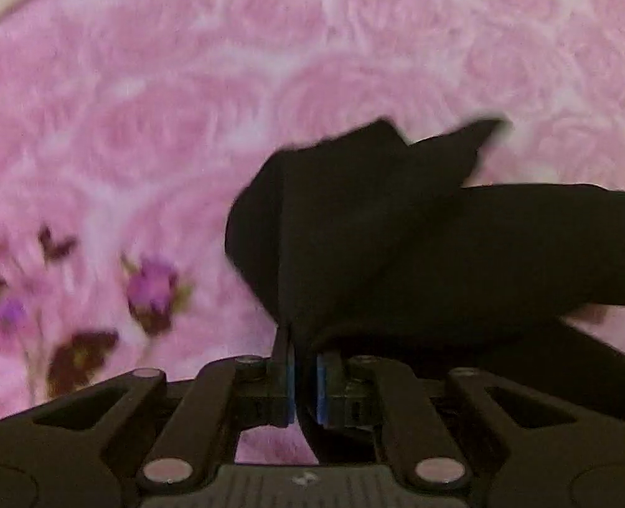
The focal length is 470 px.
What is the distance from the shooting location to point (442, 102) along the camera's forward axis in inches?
12.54

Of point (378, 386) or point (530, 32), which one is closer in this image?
point (378, 386)

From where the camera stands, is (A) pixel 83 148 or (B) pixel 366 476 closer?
(B) pixel 366 476

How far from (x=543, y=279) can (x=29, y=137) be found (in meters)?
0.33

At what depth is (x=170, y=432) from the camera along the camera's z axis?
0.07 metres

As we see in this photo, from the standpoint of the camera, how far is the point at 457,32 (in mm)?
353

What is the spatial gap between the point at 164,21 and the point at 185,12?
0.062ft

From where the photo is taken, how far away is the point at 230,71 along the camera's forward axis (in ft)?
1.02

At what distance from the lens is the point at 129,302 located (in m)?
0.24

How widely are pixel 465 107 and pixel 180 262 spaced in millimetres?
227

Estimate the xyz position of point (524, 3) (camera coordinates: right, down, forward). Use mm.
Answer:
(210, -244, 378)

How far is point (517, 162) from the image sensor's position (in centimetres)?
30.1

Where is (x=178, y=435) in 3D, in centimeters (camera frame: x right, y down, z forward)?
(-2.2, 3.0, 7.2)

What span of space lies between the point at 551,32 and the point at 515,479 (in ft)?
1.43

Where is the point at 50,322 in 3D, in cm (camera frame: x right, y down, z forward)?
(-14.2, 3.9, 22.4)

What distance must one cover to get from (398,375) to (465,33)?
35.0 centimetres

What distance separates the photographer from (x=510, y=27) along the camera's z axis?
1.184ft

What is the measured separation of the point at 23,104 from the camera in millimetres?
280

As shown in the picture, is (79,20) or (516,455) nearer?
(516,455)

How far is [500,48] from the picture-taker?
34.9 cm

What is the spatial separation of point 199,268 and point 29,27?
0.907ft

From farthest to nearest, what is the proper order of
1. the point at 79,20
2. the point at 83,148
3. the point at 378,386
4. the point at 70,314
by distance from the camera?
the point at 79,20 > the point at 83,148 > the point at 70,314 > the point at 378,386

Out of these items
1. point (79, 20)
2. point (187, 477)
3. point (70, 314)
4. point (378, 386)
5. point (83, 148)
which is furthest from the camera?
point (79, 20)
